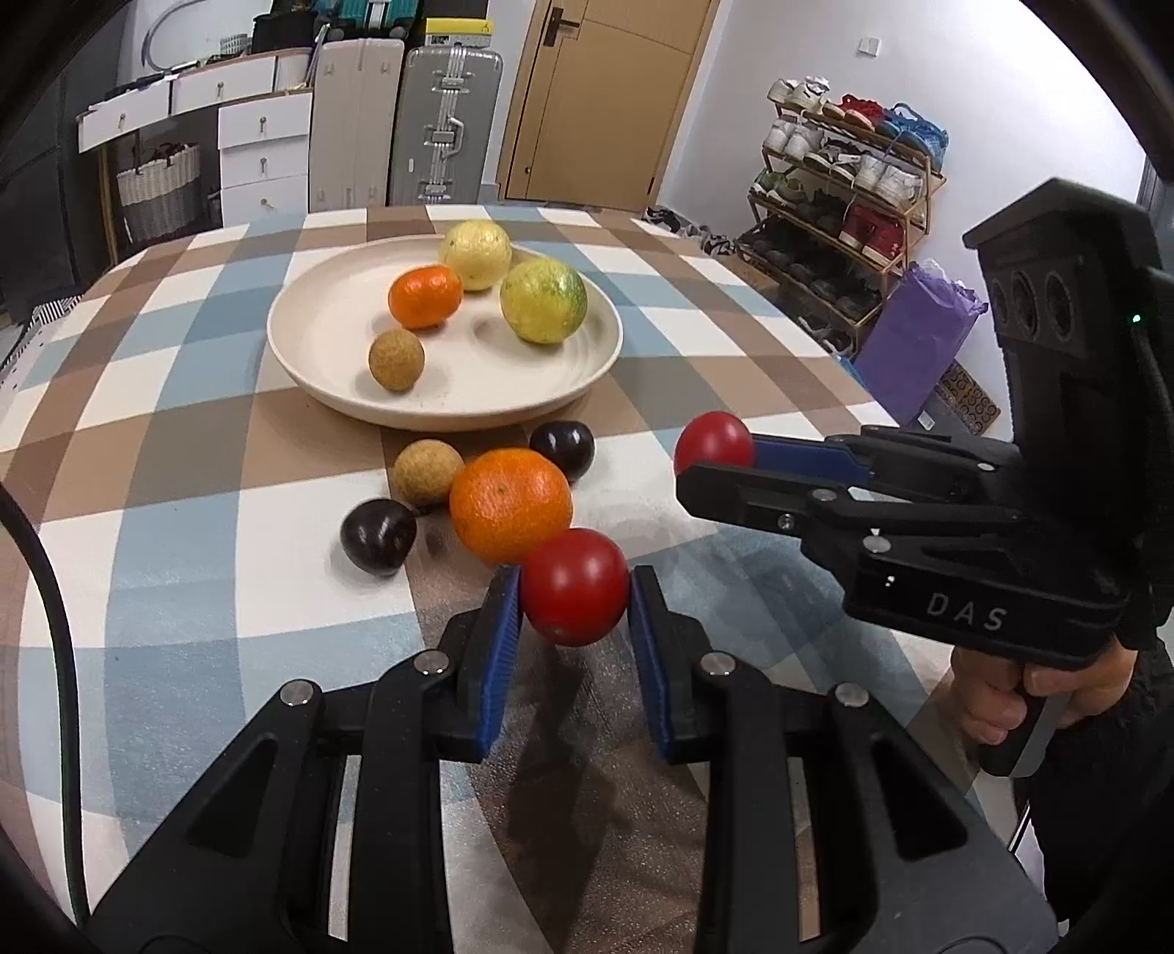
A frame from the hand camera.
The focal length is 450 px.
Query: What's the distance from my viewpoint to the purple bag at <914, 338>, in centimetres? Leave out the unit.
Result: 114.6
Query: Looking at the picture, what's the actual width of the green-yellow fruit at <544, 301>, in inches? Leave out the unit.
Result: 2.1
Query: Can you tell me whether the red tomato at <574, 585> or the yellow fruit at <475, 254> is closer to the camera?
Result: red tomato
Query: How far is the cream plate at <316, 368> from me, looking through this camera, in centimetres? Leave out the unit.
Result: 22.4
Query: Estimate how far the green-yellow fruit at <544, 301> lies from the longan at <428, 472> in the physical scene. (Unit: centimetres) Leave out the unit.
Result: 13.0
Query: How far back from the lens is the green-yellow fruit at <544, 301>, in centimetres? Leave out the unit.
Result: 24.9
